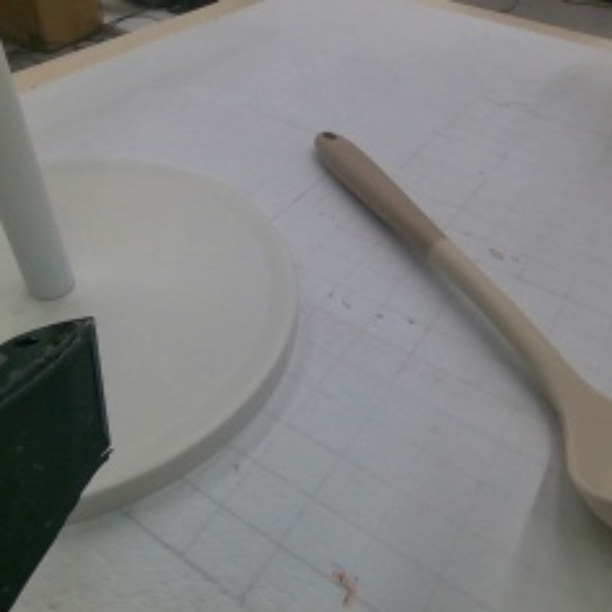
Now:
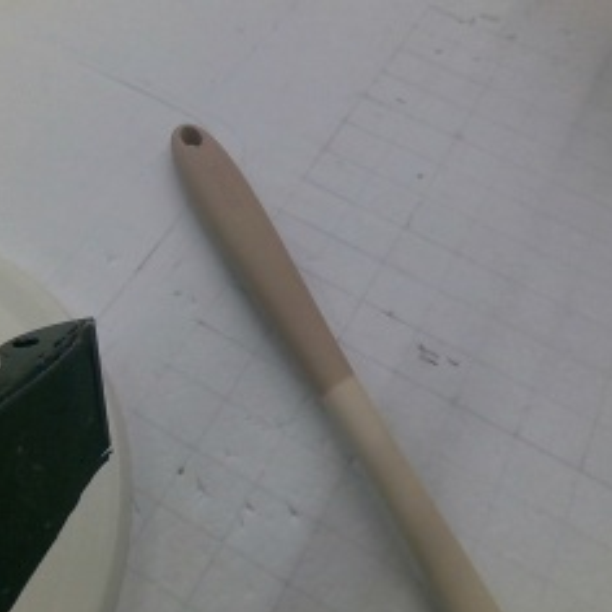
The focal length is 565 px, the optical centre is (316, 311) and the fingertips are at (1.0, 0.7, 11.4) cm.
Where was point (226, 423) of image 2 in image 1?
[360, 275]
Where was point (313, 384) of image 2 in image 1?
[420, 248]
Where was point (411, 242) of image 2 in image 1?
[478, 201]
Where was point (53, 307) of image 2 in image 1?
[248, 205]
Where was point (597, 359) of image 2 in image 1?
out of view
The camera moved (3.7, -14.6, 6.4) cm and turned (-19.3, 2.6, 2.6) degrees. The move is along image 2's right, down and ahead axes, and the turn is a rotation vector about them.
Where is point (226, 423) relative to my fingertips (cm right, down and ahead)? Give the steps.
Match in image 1: (360, 275)
Lens distortion: small
Without the rotation = (360, 275) rotated by (19.3, -2.6, -2.6) degrees = (330, 71)
Disparity in y = 71 − 423 = -352 px
Pixels from centre = 71 − 311 = -240 px
Depth = (focal length × move down − pixels from centre × move ahead) / disparity = (565 × (-14.6) − (-240) × 6.4) / (-352) = (-8249 − (-1536)) / (-352) = -6713 / (-352) = 19.1 cm
Right of the camera = (x − centre x) × depth / focal length = (226 − 316) × 19.1 / 565 = -3.0 cm
Down from the camera = (y − centre y) × depth / focal length = (423 − 311) × 19.1 / 565 = 3.8 cm
From the fingertips = (right, down, depth) − fingertips = (-3.0, 3.8, 19.1) − (1.0, 0.7, 11.4) = (-4.0, 3.1, 7.7) cm
Between the fingers? no
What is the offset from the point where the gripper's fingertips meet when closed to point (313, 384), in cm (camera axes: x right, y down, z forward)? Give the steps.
Match in image 1: (420, 248)
Lens distortion: small
Without the rotation = (420, 248) rotated by (19.3, -2.6, -2.6) degrees = (395, 36)
Disparity in y = 36 − 384 = -348 px
Pixels from centre = 36 − 311 = -275 px
Depth = (focal length × move down − pixels from centre × move ahead) / disparity = (565 × (-14.6) − (-275) × 6.4) / (-348) = (-8249 − (-1760)) / (-348) = -6489 / (-348) = 18.6 cm
Right of the camera = (x − centre x) × depth / focal length = (313 − 316) × 18.6 / 565 = -0.1 cm
Down from the camera = (y − centre y) × depth / focal length = (384 − 311) × 18.6 / 565 = 2.4 cm
From the fingertips = (right, down, depth) − fingertips = (-0.1, 2.4, 18.6) − (1.0, 0.7, 11.4) = (-1.1, 1.7, 7.2) cm
Between the fingers? no
